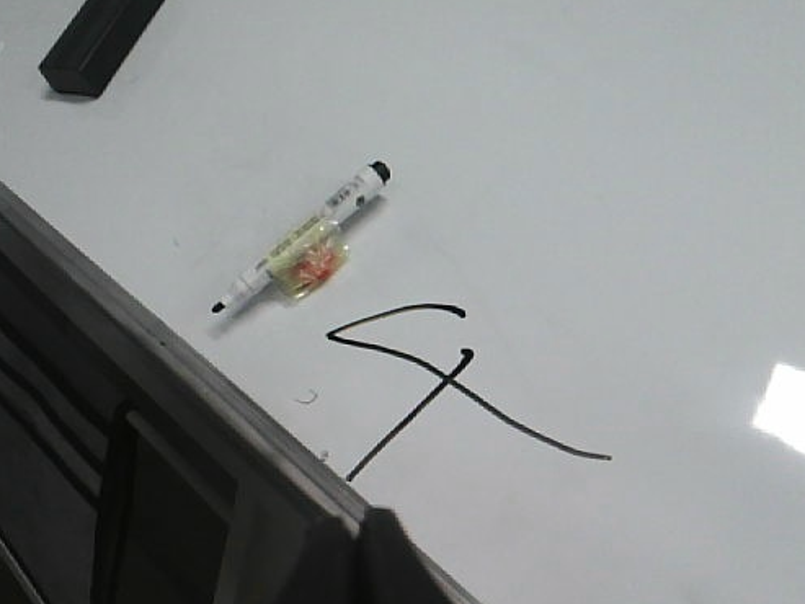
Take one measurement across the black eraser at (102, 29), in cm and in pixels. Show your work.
Actual size: about 4.9 cm
Opposite edges: (78, 13), (130, 48)
Size in the image = sqrt((130 - 78)^2 + (48 - 13)^2) = 63 px
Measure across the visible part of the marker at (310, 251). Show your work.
Actual size: about 3.3 cm
Opposite edges: (292, 231), (330, 274)
Size in the image = sqrt((330 - 292)^2 + (274 - 231)^2) = 57 px
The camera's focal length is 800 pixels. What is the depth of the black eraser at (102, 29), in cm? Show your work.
Distance from the camera = focal length * actual size / size in the image = 800 * 4.9 / 63 = 62.2 cm
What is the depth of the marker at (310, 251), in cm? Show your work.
Distance from the camera = focal length * actual size / size in the image = 800 * 3.3 / 57 = 46.3 cm
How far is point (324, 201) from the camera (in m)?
0.500
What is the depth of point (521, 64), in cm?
49.2
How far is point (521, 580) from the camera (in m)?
0.352
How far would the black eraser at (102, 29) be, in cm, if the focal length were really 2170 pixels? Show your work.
Distance from the camera = focal length * actual size / size in the image = 2170 * 4.9 / 63 = 168.8 cm
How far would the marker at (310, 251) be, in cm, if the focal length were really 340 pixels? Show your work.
Distance from the camera = focal length * actual size / size in the image = 340 * 3.3 / 57 = 19.7 cm
